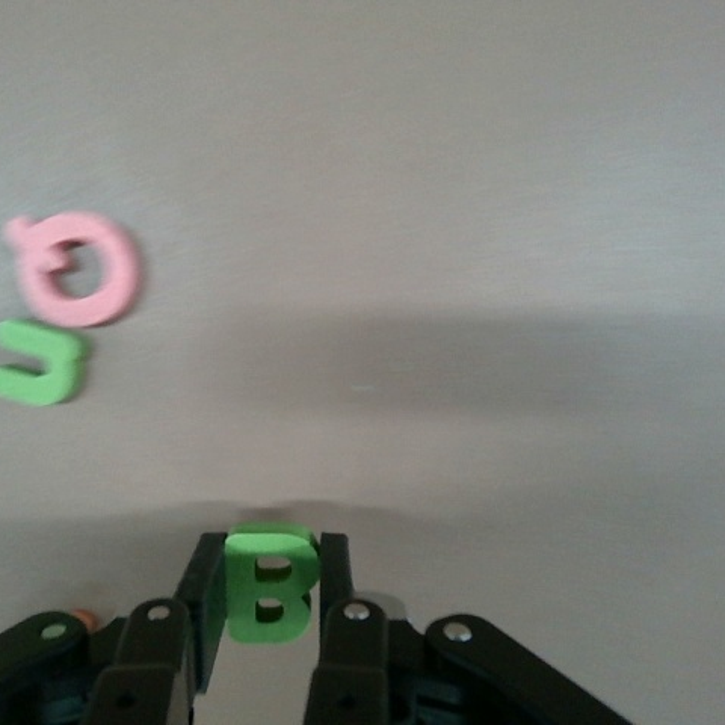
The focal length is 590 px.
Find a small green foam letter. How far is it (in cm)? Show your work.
Location: (59, 348)
Endpoints: (28, 403), (44, 324)
Span in pixels = sqrt((44 - 28)^2 + (403 - 324)^2) = 81 px
Real span: about 2.4 cm
Distance = focal length * real span / span in pixels = 590 * 2.4 / 81 = 17.5 cm
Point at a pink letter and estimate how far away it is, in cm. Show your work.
Location: (43, 242)
Endpoints: (19, 276), (139, 262)
Span in pixels = sqrt((139 - 19)^2 + (276 - 262)^2) = 121 px
Real span: about 3.4 cm
Distance = focal length * real span / span in pixels = 590 * 3.4 / 121 = 16.6 cm
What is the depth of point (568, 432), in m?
0.186
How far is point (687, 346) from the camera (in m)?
0.184
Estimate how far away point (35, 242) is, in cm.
16.7
